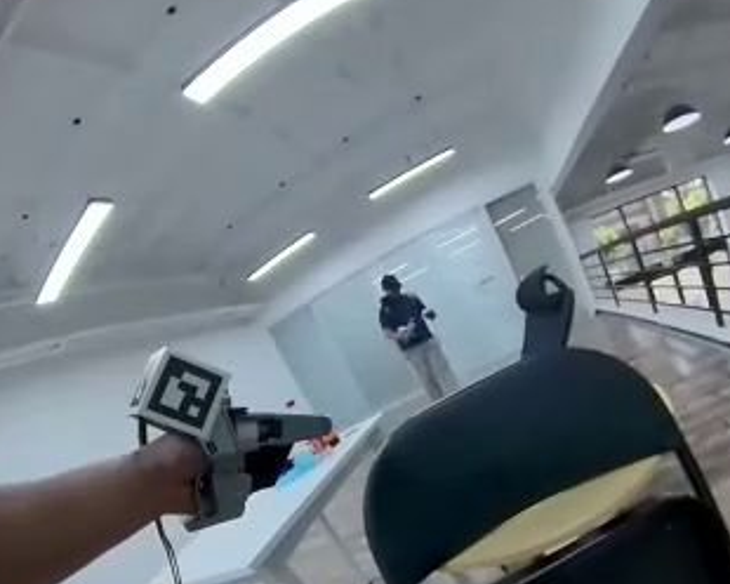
As for the spot at (217, 191) and the chair @ (521, 448), the farther away is the spot at (217, 191).
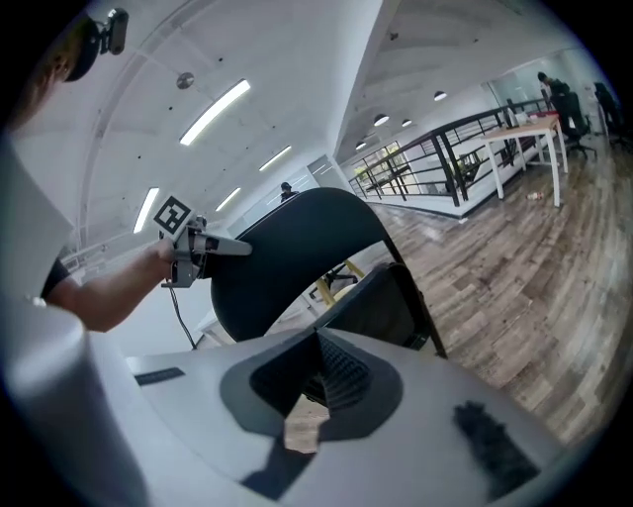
As for the backrest @ (296, 248) and the spot at (213, 154), the farther away is the spot at (213, 154).
